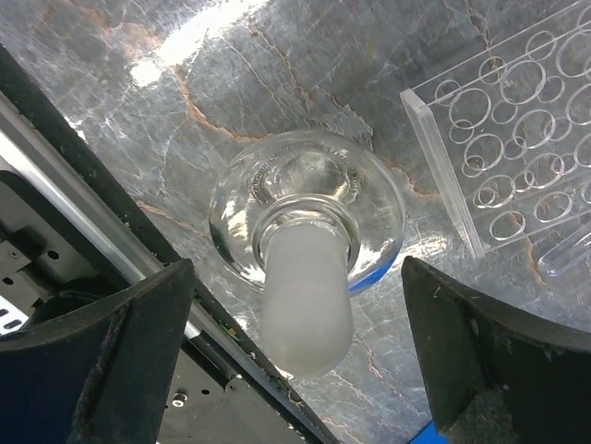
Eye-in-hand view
What's the depth to the point at [571, 134]? Use cm. Roughly is fine. Number only. -> 17
I'm wondering how far the point at [132, 388] is from the point at [174, 151]. Use cm. Roughly is fine. Number only. -> 12
What's the camera depth reading for the point at [97, 378]? Use cm. Roughly is fine. Number only. -> 8
Could you figure out which of the point at [370, 391] and the point at [174, 151] is farther away? -> point at [370, 391]
Looking at this photo, what's the depth of the point at [1, 284]? Use cm. Roughly is fine. Number only. -> 21
Looking at this photo, what's the depth of the point at [521, 387]? Use cm. Roughly is fine. Number only. -> 7
Let me know the depth of the point at [132, 388]. Use cm. Roughly is fine. Number only. -> 10
